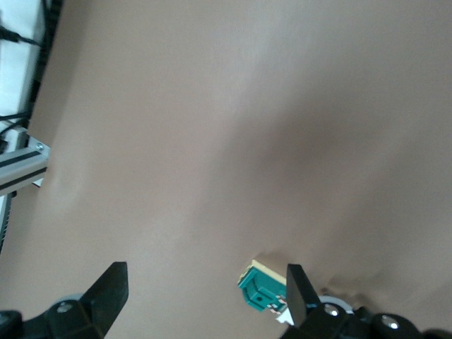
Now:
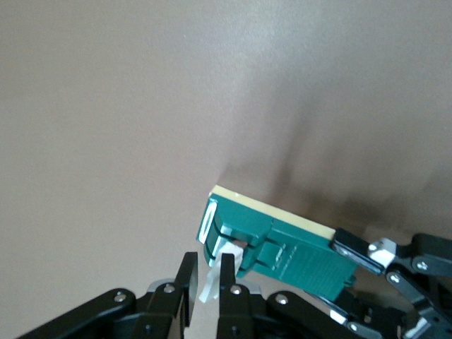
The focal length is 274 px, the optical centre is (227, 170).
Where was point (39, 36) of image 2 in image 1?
[171, 164]
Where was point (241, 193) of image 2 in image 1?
[266, 266]
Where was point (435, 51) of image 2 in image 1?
[371, 230]
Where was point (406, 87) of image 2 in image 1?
[356, 240]
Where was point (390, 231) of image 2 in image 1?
[335, 297]
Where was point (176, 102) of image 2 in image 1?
[243, 217]
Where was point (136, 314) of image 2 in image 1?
on the gripper
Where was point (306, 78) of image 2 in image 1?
[313, 225]
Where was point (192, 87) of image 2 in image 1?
[254, 213]
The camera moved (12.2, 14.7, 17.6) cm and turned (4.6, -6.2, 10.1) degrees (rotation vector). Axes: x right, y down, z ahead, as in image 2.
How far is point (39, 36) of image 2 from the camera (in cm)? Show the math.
Match in image 1: (171, 164)
Lens distortion: small
Without the rotation = (171, 164) rotated by (-4.6, 6.2, -10.1) degrees = (203, 193)
Parallax in x = 203 - 39 = 164 px
Pixels from centre = 203 - 227 = -24 px
Depth = (focal length * move right - pixels from centre * move ahead) / parallax = (274 * 12.2 - (-24) * 17.6) / 164 = (3342.8 - (-422.4)) / 164 = 3765.2 / 164 = 23.0 cm
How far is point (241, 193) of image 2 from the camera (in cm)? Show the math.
Match in image 1: (266, 266)
Lens distortion: small
Without the rotation = (266, 266) rotated by (-4.6, 6.2, -10.1) degrees = (318, 283)
Parallax in y = 283 - 193 = 90 px
Pixels from centre = 283 - 170 = 113 px
Depth = (focal length * move down - pixels from centre * move ahead) / parallax = (274 * 14.7 - 113 * 17.6) / 90 = (4027.8 - 1988.8) / 90 = 2039 / 90 = 22.7 cm
